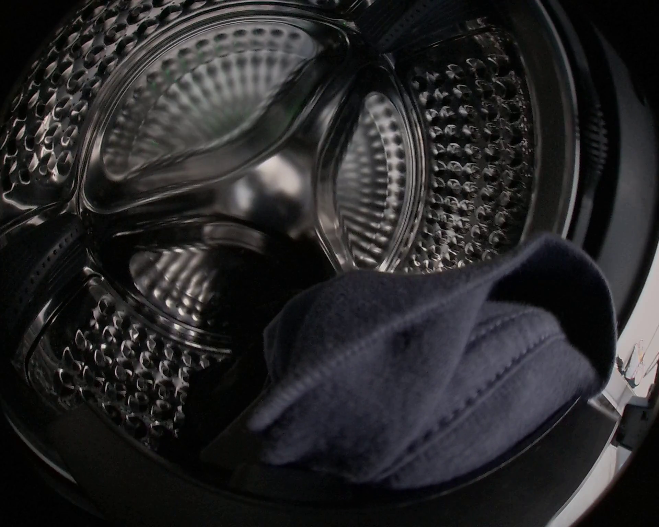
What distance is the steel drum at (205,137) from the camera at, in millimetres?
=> Maybe 121 mm.
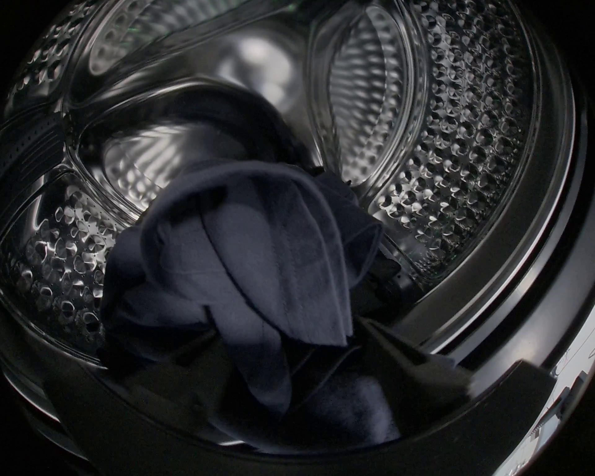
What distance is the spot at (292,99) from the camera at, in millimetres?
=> Maybe 130 mm.
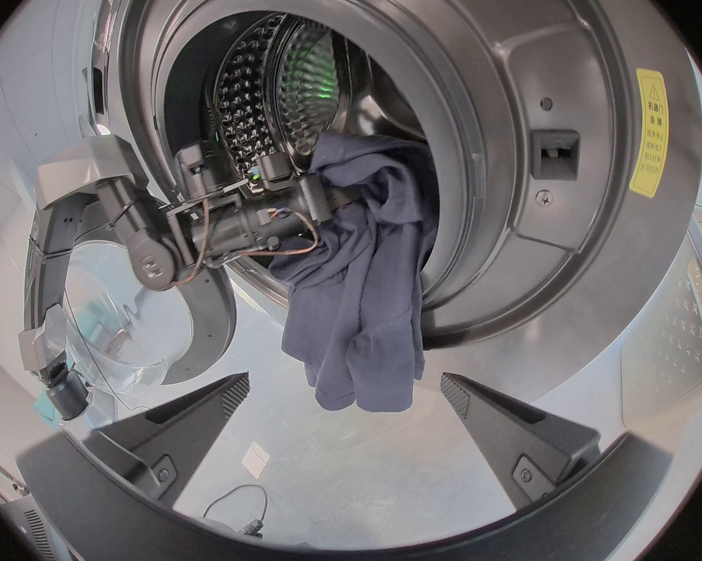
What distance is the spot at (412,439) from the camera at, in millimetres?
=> Maybe 363 mm.
